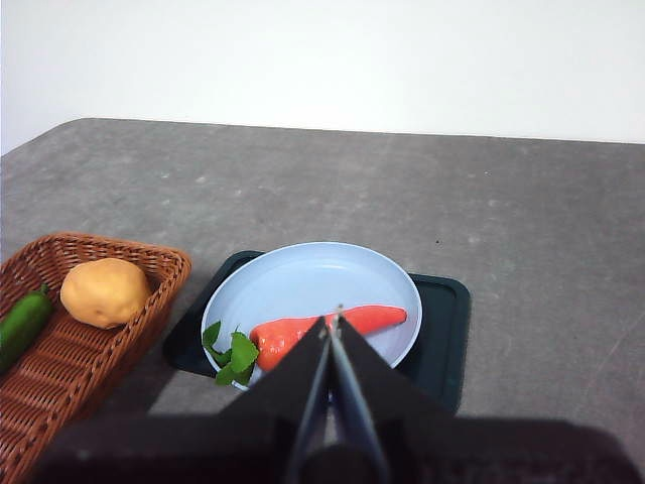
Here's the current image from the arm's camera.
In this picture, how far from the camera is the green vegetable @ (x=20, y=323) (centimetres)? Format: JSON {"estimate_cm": 41.3}
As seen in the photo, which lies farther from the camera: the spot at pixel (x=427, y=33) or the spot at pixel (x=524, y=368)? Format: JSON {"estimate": "spot at pixel (x=427, y=33)"}
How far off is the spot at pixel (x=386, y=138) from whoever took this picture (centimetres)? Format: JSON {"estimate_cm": 75.3}
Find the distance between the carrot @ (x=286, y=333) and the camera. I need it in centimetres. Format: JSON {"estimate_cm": 37.4}
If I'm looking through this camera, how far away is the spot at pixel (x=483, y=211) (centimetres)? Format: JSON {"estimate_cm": 56.5}
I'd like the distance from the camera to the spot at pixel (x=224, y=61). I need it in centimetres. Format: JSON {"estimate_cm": 78.8}
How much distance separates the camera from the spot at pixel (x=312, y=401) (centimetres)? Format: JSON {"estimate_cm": 9.2}
